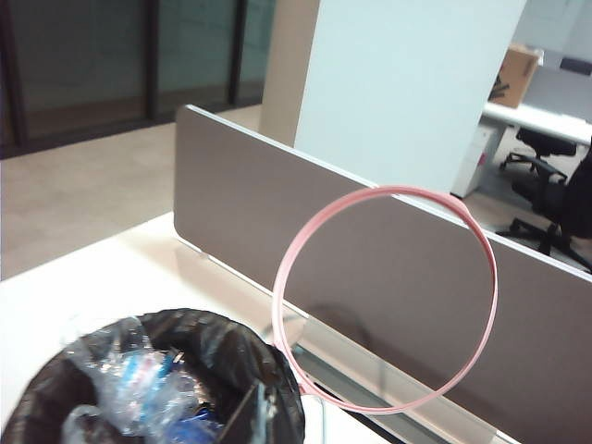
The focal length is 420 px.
Prompt: Distance of the spot at (389,74) from the lens? Give it in feet.
Response: Roughly 6.6 ft

Prompt: Is the spot at (55,216) further back in the scene than the spot at (88,113)? (Y/N)
Response: N

Prompt: Could you work out the distance between the spot at (316,210) and the spot at (88,113)? Give it in feet.
Response: Roughly 9.8 ft

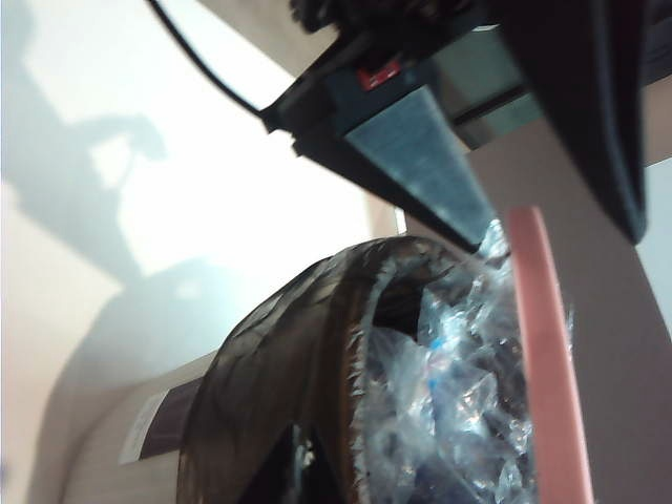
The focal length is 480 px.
Prompt: Distance of the spot at (342,46) from the lens? Give it in feet.
Response: Roughly 0.5 ft

Prompt: Is the spot at (588,224) further back in the scene than the spot at (244,198)? (Y/N)
Response: Y

Prompt: Could you work out the distance between the spot at (481,106) and the spot at (342,46)? Give it in feet.
Response: Roughly 12.8 ft

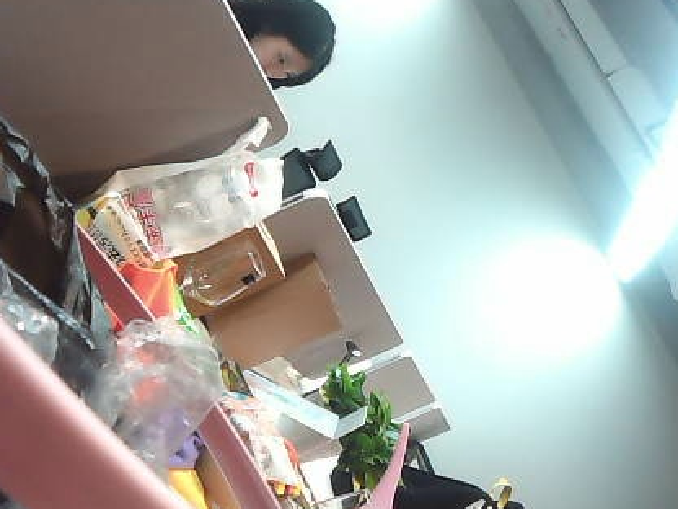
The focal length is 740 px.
Prompt: Distance of the spot at (100,369) from the lens? Give it in feet.
Response: Roughly 0.7 ft

Prompt: Is the spot at (644,88) further back in the scene than the spot at (374,204)? (Y/N)
Response: N

Prompt: Could you work out the distance between the spot at (374,204) and the spot at (429,343)? Give it in feet.
Response: Roughly 3.4 ft

